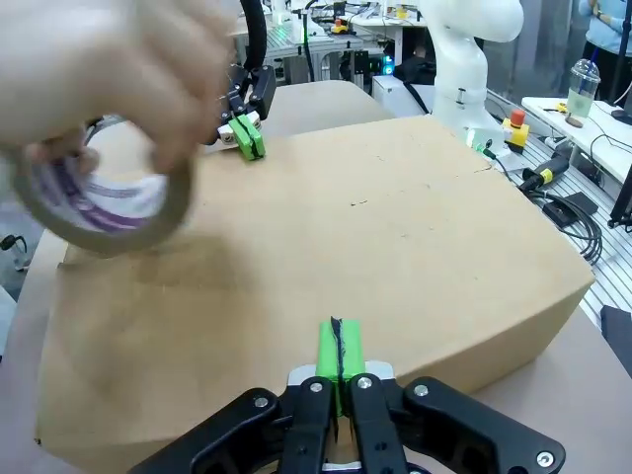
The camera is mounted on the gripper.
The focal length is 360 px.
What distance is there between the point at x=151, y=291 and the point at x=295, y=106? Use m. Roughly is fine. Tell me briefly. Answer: Around 0.54 metres.
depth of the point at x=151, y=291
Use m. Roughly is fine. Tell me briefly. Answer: About 0.20 metres.
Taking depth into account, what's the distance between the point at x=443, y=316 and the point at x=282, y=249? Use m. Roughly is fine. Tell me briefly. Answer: 0.10 metres or so.
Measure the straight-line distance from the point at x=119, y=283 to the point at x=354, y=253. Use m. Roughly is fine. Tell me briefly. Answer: About 0.15 metres apart.
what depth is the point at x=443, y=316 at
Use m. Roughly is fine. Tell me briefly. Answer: 0.18 metres.
